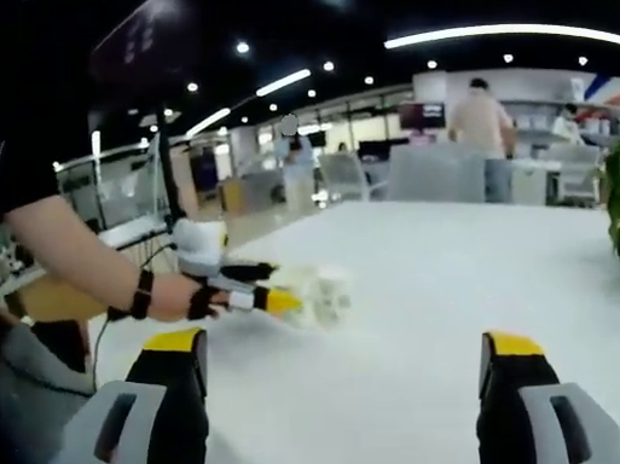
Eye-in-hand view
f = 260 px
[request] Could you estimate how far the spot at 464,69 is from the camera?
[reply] 3.65 metres.
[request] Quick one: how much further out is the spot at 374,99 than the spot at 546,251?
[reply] 4.83 metres.
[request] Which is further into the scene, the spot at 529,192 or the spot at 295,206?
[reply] The spot at 295,206.
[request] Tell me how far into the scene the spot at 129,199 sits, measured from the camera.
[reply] 4.96 metres.
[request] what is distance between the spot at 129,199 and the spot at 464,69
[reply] 7.85 metres.
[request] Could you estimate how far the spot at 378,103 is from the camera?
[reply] 5.21 metres.
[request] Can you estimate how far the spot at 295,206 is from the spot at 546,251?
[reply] 2.99 metres.
